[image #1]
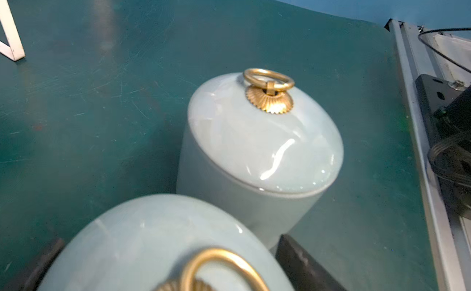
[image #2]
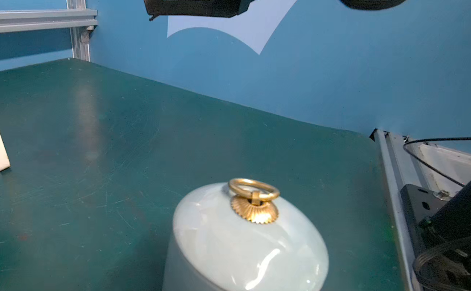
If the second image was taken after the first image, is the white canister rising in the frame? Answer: no
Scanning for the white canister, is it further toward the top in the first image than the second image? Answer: yes
